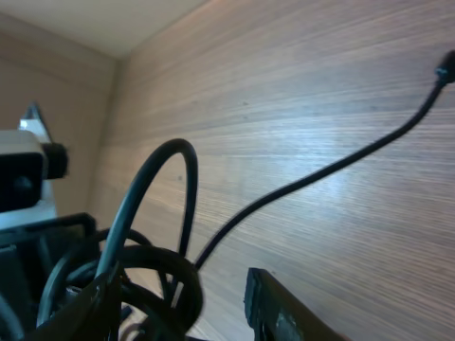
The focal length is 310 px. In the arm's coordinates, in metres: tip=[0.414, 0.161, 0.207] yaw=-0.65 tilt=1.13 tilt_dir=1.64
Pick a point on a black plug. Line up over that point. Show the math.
Black plug: at (449, 71)
Going straight down, the gripper lands at: (438, 278)
Gap right in the picture ≈ 0.039 m
Gap up in the picture ≈ 0.147 m
Picture right, in the arm's axes = (cos(yaw), sin(yaw)) = (cos(-0.65), sin(-0.65)) = (0.796, -0.605)
Picture up, in the arm's axes = (-sin(yaw), cos(yaw)) = (0.605, 0.796)
Move = gap right × picture right + gap up × picture up = 0.039 × (0.796, -0.605) + 0.147 × (0.605, 0.796) = (0.120, 0.093) m
Goal = tip + move = (0.414, 0.161) + (0.120, 0.093) = (0.534, 0.254) m
Distance to move = √(0.120² + 0.093²) = 0.152 m
Lined up to begin with (within 0.02 m)? 0.152 ≥ 0.02, so no
